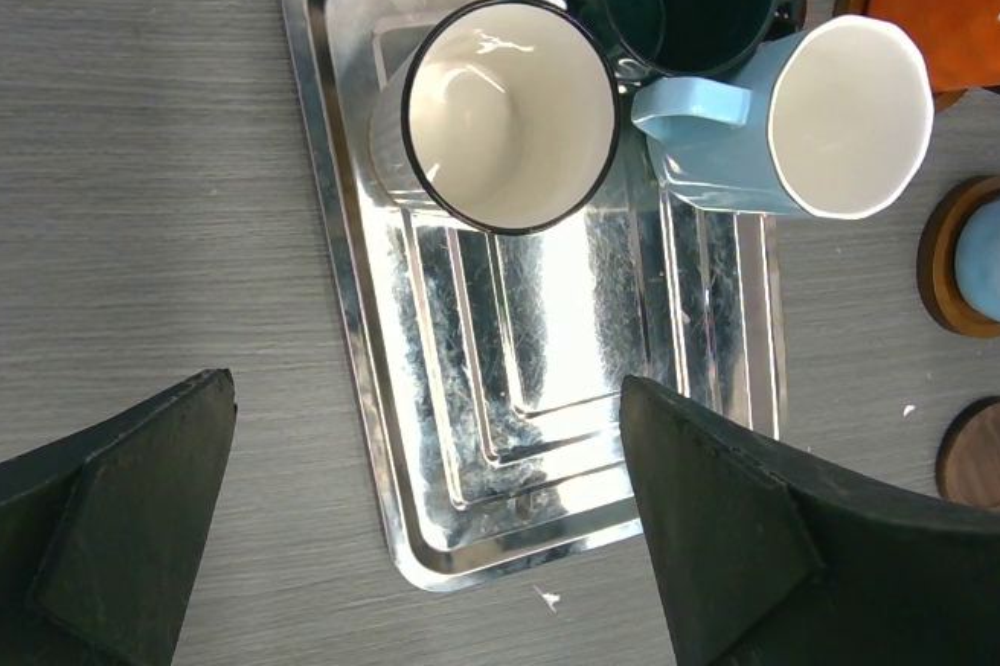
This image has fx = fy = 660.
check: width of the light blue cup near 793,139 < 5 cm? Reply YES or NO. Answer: NO.
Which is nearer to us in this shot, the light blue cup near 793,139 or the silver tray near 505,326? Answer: The light blue cup.
